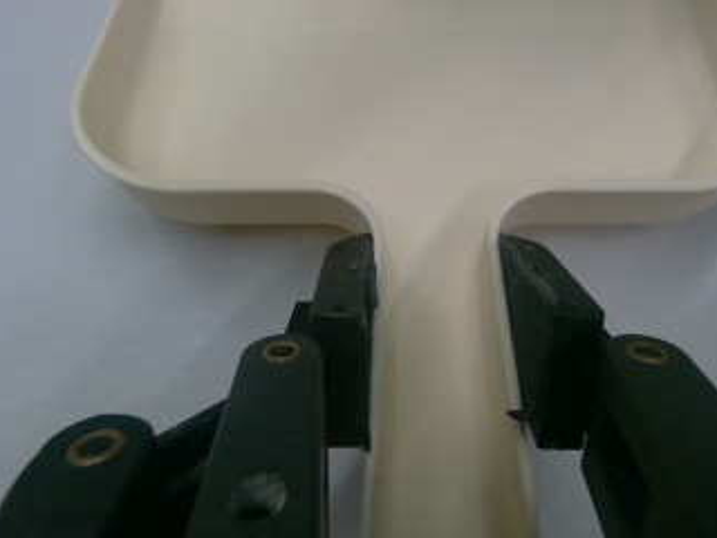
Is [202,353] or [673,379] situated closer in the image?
[673,379]

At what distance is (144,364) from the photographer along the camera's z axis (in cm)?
11.9

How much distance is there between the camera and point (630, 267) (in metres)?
0.12

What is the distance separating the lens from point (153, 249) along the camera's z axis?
0.13 metres

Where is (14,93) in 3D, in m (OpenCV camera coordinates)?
(-0.105, -0.054, 0.154)

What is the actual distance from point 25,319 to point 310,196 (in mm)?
82

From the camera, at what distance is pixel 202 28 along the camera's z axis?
0.16m

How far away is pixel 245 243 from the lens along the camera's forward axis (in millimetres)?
120

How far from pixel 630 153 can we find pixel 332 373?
0.10 meters

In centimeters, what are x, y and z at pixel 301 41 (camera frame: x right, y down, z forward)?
(-1.7, -6.9, 14.8)

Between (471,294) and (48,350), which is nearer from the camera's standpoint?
(471,294)

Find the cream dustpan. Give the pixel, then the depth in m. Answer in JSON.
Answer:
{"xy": [435, 101], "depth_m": 0.129}

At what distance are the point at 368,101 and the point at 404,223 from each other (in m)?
0.04

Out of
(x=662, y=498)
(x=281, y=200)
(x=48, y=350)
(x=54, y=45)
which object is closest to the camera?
(x=662, y=498)

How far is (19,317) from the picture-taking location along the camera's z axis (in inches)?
4.93

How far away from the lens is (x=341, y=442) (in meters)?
0.07

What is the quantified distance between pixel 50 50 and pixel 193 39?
0.05 m

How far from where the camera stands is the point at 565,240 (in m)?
0.11
